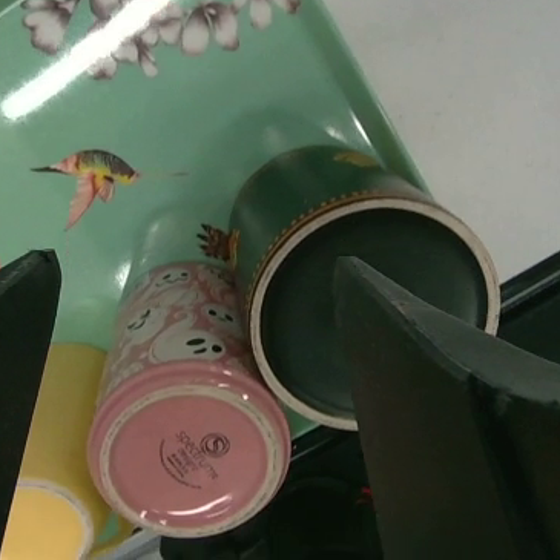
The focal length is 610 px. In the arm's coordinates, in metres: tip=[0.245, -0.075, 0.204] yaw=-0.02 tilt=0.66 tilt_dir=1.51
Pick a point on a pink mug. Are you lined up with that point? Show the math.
Pink mug: at (191, 444)
Going straight down, the gripper lands at: (198, 153)
Gap right in the image ≈ -0.003 m
Gap up in the image ≈ -0.104 m
Image right, in the arm's axes = (cos(yaw), sin(yaw)) = (cos(-0.02), sin(-0.02)) = (1.000, -0.020)
Image up, in the arm's axes = (-sin(yaw), cos(yaw)) = (0.020, 1.000)
Move = gap right × image right + gap up × image up = -0.003 × (1.000, -0.020) + (-0.104) × (0.020, 1.000) = (-0.005, -0.104) m
Target = tip + move = (0.245, -0.075) + (-0.005, -0.104) = (0.240, -0.179) m
Length of the move = √((-0.005)² + (-0.104)²) = 0.104 m
Lined up (within 0.02 m)? 0.104 ≥ 0.02, so no
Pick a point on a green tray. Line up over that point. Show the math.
Green tray: at (235, 72)
Going straight down, the gripper lands at: (198, 153)
Gap right in the image ≈ 0.019 m
Gap up in the image ≈ 0.044 m
Image right, in the arm's axes = (cos(yaw), sin(yaw)) = (cos(-0.02), sin(-0.02)) = (1.000, -0.020)
Image up, in the arm's axes = (-sin(yaw), cos(yaw)) = (0.020, 1.000)
Move = gap right × image right + gap up × image up = 0.019 × (1.000, -0.020) + 0.044 × (0.020, 1.000) = (0.020, 0.044) m
Target = tip + move = (0.245, -0.075) + (0.020, 0.044) = (0.265, -0.031) m
Length of the move = √(0.020² + 0.044²) = 0.048 m
Lined up before the move (within 0.02 m)? 0.048 ≥ 0.02, so no
